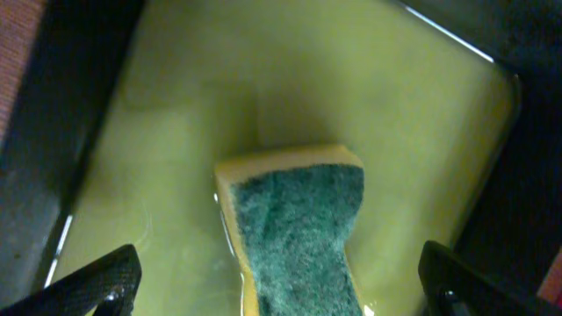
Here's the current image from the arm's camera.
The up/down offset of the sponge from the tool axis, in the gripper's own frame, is 2 cm up.
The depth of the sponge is 10 cm.
